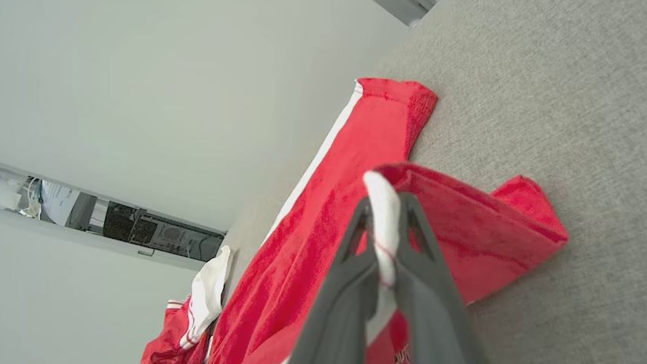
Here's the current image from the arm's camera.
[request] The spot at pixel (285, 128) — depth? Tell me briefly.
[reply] Close to 913 millimeters.
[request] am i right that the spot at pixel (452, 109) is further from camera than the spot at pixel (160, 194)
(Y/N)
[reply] N
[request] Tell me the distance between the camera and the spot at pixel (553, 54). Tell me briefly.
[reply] Looks like 189 millimeters.
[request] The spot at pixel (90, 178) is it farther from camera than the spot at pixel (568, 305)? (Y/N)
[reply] Y
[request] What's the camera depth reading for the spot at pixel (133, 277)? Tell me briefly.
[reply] Roughly 1012 millimeters from the viewpoint.
